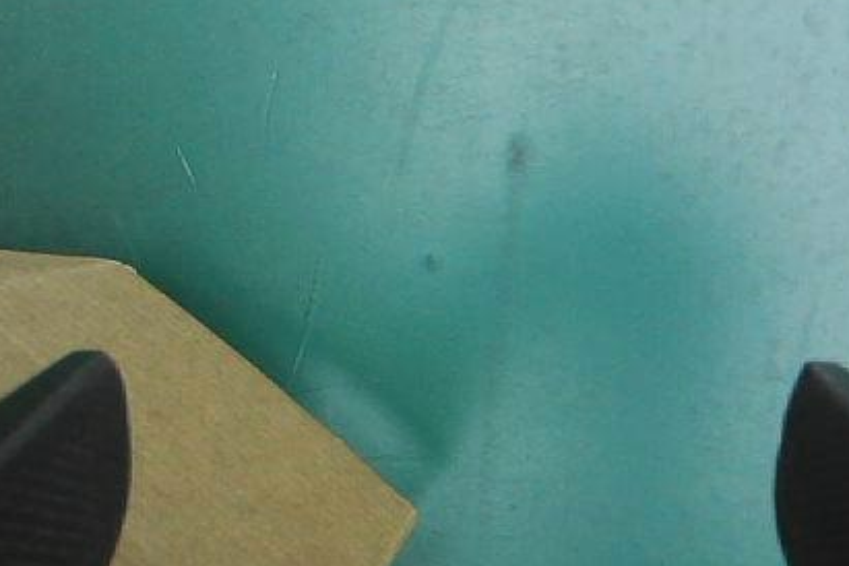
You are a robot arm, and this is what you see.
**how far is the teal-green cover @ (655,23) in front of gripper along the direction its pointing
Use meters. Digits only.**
0.162

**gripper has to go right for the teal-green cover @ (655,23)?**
yes

